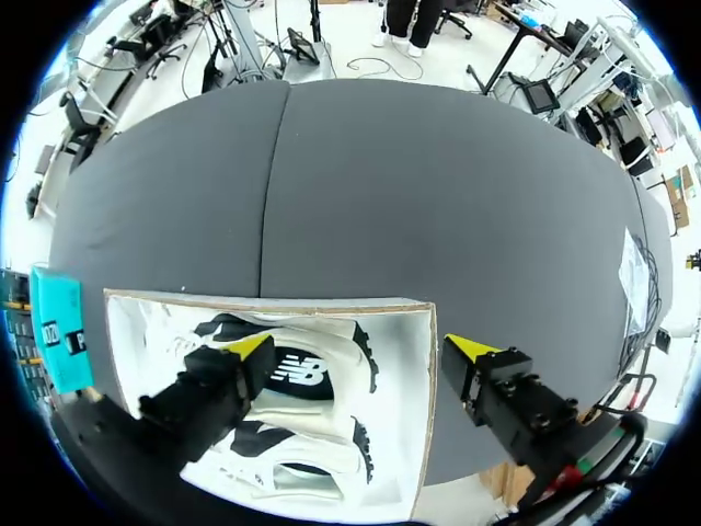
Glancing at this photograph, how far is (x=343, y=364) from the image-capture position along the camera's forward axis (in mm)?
161

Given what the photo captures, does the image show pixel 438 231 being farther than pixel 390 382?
Yes

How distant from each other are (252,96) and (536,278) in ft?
1.811

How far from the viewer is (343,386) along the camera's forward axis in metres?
0.157

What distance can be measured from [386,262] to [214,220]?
235 mm

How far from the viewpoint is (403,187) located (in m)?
0.281

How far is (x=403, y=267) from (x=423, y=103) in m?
0.271

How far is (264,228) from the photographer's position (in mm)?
269

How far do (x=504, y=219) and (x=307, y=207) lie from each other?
27.3 cm

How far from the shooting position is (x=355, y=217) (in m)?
0.274

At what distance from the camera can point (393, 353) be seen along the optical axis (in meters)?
0.246

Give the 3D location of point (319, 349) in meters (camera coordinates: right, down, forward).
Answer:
(-0.028, 0.069, 0.165)

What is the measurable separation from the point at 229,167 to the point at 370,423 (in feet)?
1.299

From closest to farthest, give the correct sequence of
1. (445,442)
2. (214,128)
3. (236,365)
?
(236,365)
(445,442)
(214,128)

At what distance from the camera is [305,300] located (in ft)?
0.814

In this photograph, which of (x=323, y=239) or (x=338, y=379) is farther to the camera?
(x=323, y=239)

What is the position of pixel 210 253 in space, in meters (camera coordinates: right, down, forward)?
(-0.192, -0.006, 0.263)

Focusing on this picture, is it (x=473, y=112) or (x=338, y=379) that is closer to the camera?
(x=338, y=379)

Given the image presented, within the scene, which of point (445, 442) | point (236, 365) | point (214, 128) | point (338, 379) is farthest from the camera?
point (214, 128)

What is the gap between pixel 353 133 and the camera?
291 mm

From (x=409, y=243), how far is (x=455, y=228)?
0.067 metres

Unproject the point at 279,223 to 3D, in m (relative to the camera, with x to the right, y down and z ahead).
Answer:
(-0.093, -0.043, 0.270)

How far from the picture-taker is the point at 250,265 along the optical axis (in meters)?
0.263
